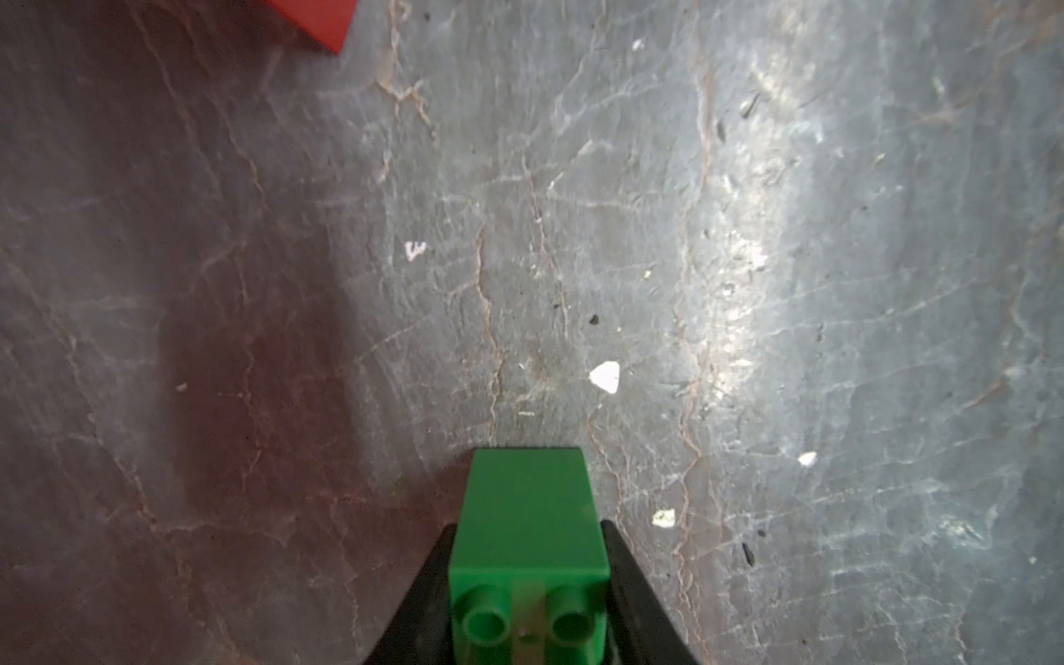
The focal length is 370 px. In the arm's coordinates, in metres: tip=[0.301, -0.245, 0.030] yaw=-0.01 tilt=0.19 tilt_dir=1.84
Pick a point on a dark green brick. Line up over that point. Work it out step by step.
Dark green brick: at (527, 507)
Going straight down, the gripper lands at: (528, 541)
Offset right in the picture ≈ 0.001 m
Offset up in the picture ≈ 0.015 m
Picture right, in the arm's axes = (cos(yaw), sin(yaw)) = (cos(-0.01), sin(-0.01)) = (1.000, -0.010)
Picture up, in the arm's axes = (-sin(yaw), cos(yaw)) = (0.010, 1.000)
Move = offset right * picture right + offset up * picture up = 0.001 * (1.000, -0.010) + 0.015 * (0.010, 1.000) = (0.001, 0.015) m
Target = tip + move = (0.301, -0.245) + (0.001, 0.015) = (0.302, -0.230) m
Distance to move = sqrt(0.001^2 + 0.015^2) = 0.015 m
Lined up to begin with (within 0.02 m)? 0.015 < 0.02, so yes
